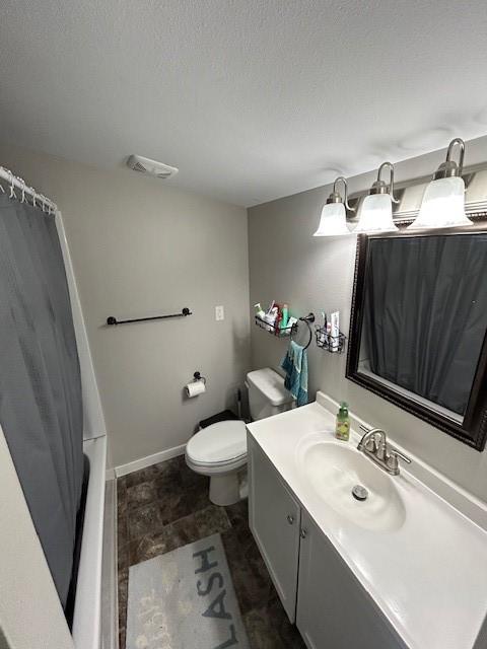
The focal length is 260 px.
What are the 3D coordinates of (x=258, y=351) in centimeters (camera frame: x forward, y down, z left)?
(216, 22, -12)

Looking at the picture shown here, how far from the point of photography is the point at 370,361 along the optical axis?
120cm

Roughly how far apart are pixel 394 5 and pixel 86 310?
5.85 ft

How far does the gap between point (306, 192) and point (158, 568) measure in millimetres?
2210

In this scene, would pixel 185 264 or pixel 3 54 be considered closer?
pixel 3 54

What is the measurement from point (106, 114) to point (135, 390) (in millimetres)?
1608

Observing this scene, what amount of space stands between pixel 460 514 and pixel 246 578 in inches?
44.3

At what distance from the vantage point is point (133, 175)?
5.15ft

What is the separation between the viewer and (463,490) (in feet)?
2.97

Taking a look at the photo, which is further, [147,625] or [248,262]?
[248,262]

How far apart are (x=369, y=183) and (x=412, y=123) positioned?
34 cm

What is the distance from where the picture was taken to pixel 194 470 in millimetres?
1639

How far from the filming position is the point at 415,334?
1001 mm

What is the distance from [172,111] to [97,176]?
0.90m

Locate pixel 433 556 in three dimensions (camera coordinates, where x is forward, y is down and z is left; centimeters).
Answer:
(79, 70, -57)

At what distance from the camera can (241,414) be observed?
2381mm

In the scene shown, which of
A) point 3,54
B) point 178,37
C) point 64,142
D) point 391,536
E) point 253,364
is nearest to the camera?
point 178,37

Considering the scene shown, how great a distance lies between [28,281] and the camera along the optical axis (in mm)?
898

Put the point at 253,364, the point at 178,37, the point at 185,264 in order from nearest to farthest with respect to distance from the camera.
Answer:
the point at 178,37 → the point at 185,264 → the point at 253,364

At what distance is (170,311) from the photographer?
1886 mm

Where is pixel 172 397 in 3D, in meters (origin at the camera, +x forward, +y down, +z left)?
(2.06, 0.57, 0.56)

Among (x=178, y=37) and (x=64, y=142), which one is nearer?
(x=178, y=37)

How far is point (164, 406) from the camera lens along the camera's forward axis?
2.06 meters
